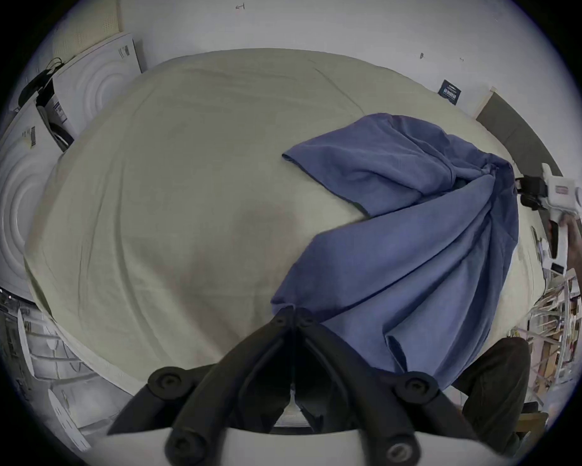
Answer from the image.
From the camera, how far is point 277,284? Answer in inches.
roughly 4.9 inches
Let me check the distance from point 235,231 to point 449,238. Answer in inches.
roughly 8.6 inches
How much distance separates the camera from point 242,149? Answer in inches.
roughly 6.8 inches
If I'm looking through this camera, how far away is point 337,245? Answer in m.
roughly 0.136 meters
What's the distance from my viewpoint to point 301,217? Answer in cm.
roughly 14.6 centimeters
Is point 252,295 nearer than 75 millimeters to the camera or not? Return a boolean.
false
